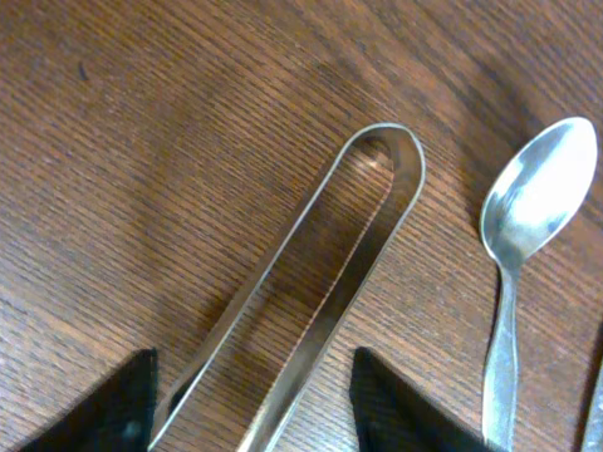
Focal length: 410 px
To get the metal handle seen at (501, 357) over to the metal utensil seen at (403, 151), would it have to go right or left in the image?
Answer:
left
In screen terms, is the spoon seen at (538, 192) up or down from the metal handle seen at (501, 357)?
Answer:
up
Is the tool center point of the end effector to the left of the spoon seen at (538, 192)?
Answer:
Yes
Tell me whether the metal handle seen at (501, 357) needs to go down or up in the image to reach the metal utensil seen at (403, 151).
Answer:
up
